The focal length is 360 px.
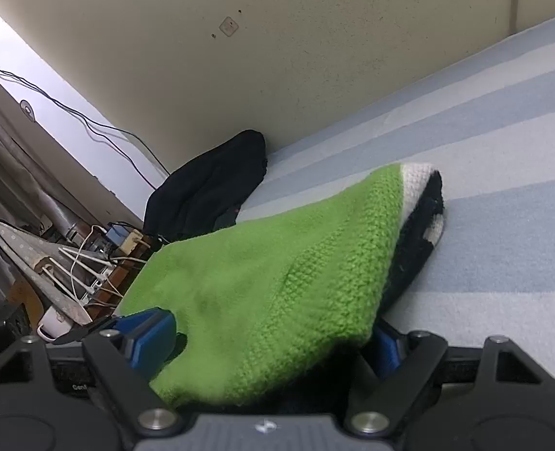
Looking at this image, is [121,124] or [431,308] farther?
[121,124]

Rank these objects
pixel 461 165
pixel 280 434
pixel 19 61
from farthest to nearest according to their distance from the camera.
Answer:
pixel 19 61 → pixel 461 165 → pixel 280 434

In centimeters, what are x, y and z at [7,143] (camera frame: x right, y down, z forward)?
(-98.5, -31.0, 102.1)

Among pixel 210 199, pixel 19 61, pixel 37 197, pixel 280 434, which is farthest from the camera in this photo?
pixel 37 197

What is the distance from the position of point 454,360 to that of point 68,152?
1.036 m

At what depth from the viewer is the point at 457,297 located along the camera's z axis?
0.496 feet

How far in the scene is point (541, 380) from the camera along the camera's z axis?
0.199 ft

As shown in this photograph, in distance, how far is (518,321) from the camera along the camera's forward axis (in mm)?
115

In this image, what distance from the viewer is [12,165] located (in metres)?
1.117

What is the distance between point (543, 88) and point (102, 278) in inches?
40.28

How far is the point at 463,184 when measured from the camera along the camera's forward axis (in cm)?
20.5

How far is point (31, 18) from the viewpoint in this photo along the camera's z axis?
68.5 cm

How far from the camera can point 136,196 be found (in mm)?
937

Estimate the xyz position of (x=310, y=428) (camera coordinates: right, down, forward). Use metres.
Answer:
(0.006, 0.035, 0.055)

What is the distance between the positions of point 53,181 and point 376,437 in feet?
4.653

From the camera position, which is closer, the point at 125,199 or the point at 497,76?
the point at 497,76

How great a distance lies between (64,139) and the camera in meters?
0.857

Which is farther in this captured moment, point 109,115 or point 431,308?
point 109,115

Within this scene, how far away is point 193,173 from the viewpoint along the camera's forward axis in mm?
623

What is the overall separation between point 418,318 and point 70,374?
14.9 cm

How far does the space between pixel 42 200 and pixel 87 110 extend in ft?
1.804

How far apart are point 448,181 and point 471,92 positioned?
0.130 m

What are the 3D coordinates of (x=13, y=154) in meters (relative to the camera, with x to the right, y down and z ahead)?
(-0.989, -0.275, 1.064)
